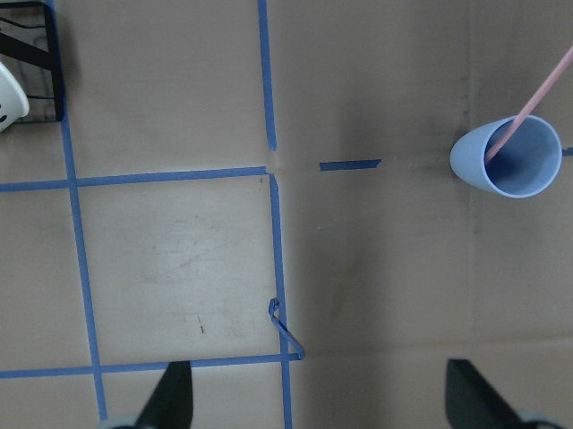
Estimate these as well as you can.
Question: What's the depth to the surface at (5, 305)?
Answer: 513 mm

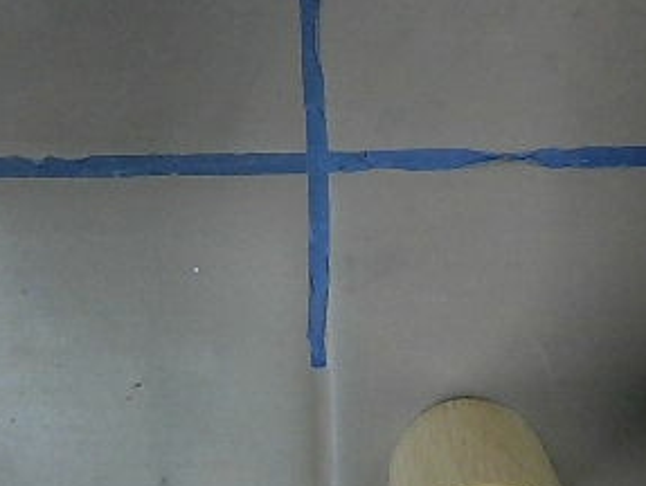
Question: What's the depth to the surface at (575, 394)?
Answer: 510 mm

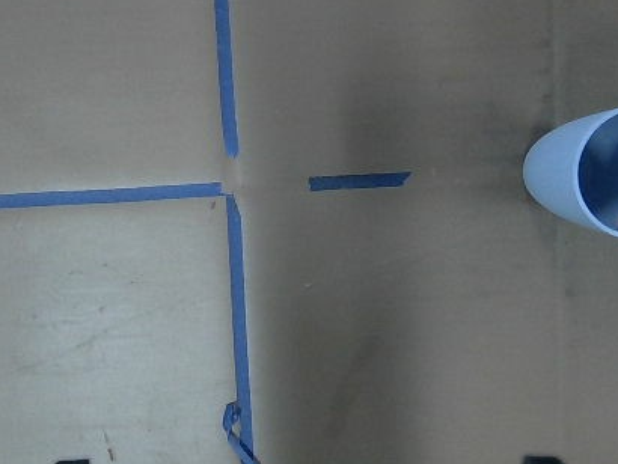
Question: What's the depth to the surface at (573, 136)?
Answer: 433 mm

